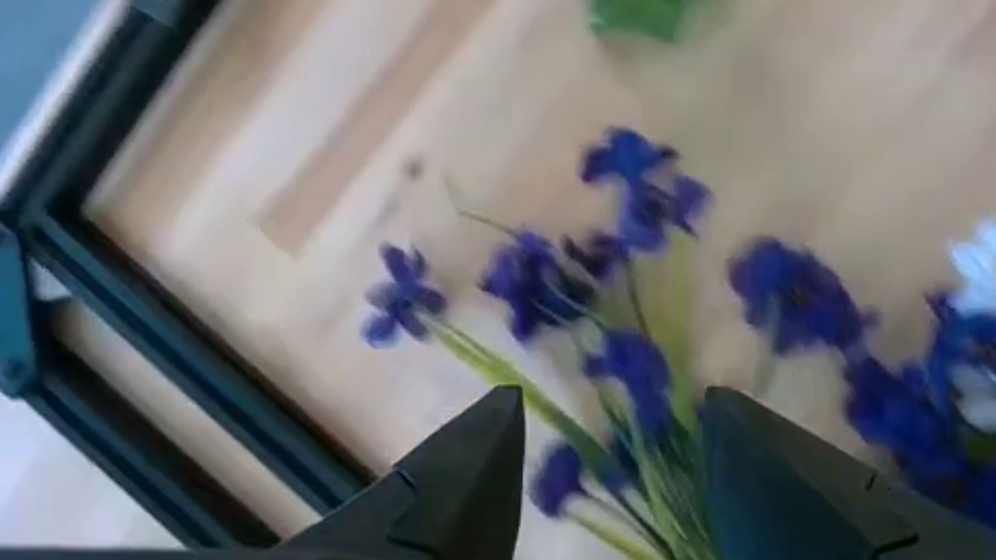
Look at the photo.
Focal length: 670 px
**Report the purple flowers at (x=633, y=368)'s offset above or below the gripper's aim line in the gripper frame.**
down by 2.3 in

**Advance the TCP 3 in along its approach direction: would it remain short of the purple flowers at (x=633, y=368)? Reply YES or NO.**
YES

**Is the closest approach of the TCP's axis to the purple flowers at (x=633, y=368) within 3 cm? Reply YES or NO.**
NO

